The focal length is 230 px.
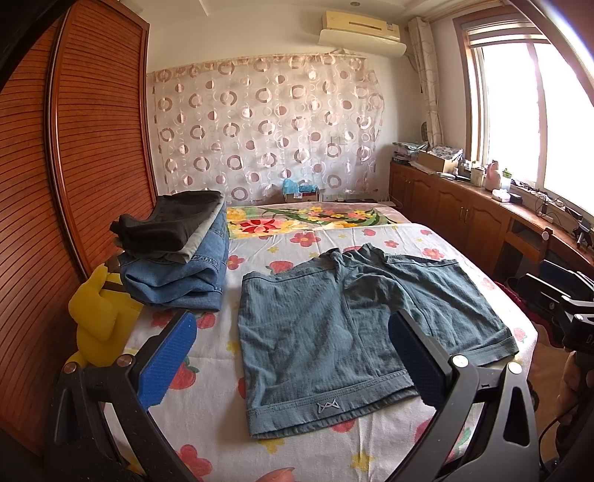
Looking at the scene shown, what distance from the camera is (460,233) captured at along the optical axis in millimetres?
1283

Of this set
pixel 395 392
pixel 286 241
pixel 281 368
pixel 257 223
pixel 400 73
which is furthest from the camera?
pixel 400 73

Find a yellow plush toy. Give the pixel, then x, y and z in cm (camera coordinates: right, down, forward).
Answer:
(100, 319), at (-44.3, 15.9, 37.9)

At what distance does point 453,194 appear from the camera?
1.292 meters

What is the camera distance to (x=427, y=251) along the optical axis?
0.452m

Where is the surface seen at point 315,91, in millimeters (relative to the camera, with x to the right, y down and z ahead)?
(213, -1421, 1674)

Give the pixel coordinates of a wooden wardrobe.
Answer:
[74, 156]

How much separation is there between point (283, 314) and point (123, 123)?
115.7 cm

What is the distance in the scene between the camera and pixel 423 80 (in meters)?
1.430

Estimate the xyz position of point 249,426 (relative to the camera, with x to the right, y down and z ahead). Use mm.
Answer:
(-40, 169, 170)

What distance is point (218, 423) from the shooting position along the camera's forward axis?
17.9 cm

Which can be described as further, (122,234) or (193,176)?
(193,176)

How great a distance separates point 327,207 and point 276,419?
1402 millimetres

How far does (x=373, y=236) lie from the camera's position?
0.524 meters

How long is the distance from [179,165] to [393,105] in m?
2.154

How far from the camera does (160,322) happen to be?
305 mm

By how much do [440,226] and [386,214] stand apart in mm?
540

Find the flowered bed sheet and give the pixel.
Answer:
(208,415)

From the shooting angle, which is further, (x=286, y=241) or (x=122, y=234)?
(x=286, y=241)

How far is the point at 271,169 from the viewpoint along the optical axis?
2018mm
